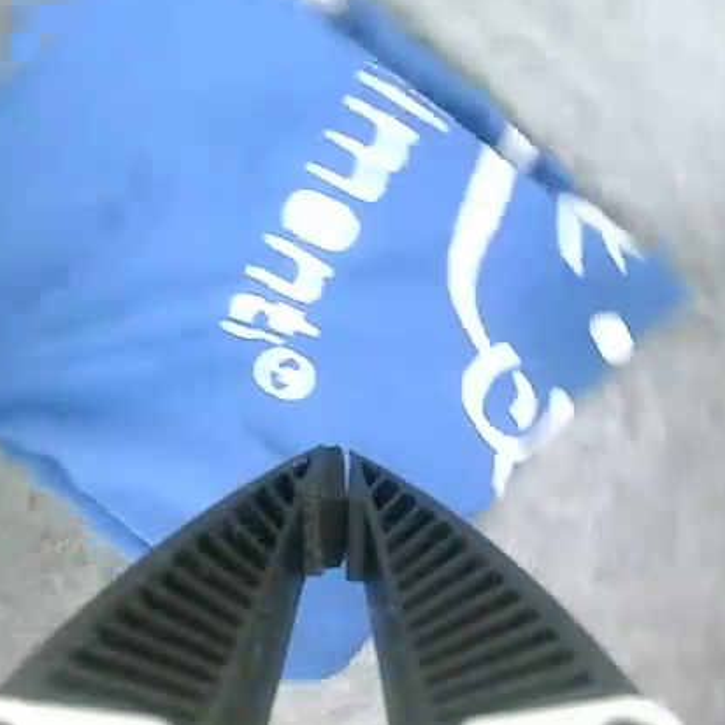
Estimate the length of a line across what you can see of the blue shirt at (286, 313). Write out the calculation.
Actual size ≈ 17.9 cm
Edge pixels: (0, 86), (504, 485)
Size in pixels = √((504 − 0)² + (485 − 86)²) = 643 px
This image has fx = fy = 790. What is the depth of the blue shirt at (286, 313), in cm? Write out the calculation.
Distance = focal length × actual size / size in pixels = 790 × 17.9 / 643 = 22.0 cm
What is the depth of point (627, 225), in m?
0.225
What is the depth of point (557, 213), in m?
0.223
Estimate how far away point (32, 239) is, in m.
0.217
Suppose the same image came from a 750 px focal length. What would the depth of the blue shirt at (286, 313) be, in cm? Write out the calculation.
Distance = focal length × actual size / size in pixels = 750 × 17.9 / 643 = 20.9 cm
